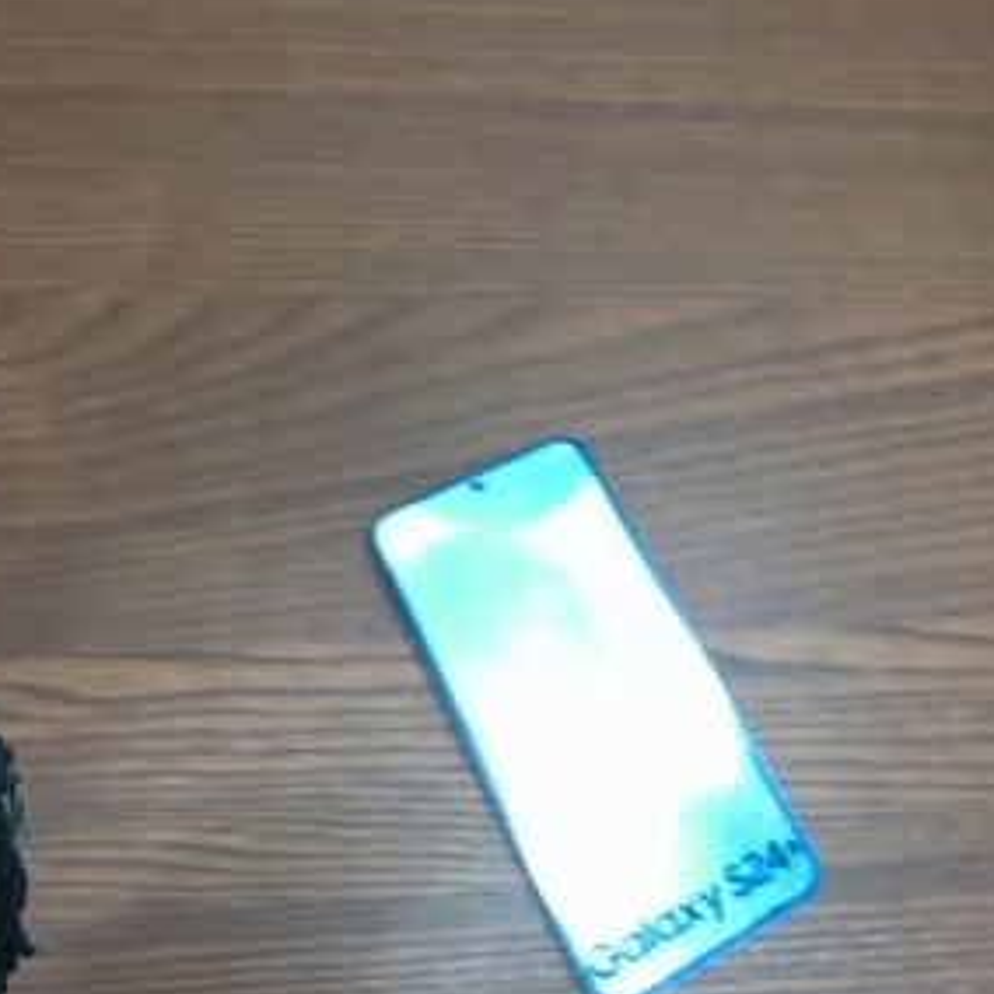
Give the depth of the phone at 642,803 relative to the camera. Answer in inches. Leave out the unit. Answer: 12.9
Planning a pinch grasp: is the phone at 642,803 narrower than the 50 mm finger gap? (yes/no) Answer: No
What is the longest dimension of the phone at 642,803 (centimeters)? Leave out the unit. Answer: 15.6
